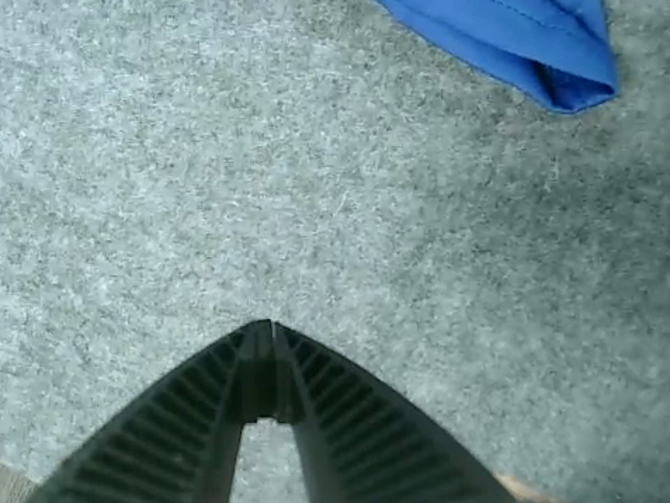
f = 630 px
Which is nearer in depth, pixel column 318, row 336 or pixel column 569, row 110?
Pixel column 569, row 110.
Which is nearer in depth, pixel column 322, row 391 or pixel column 167, row 54?
Pixel column 322, row 391.
Which is nearer in depth, pixel column 77, row 155 or pixel column 639, row 80?
Pixel column 639, row 80.
Next, the distance between pixel column 77, row 155 and pixel column 311, row 103.
Around 88 mm.
Find the distance between pixel column 311, row 103 and the camera.
Approximately 213 mm.
Estimate the distance that separates pixel column 322, row 391 and pixel column 569, row 110.
Around 125 mm, point to point.
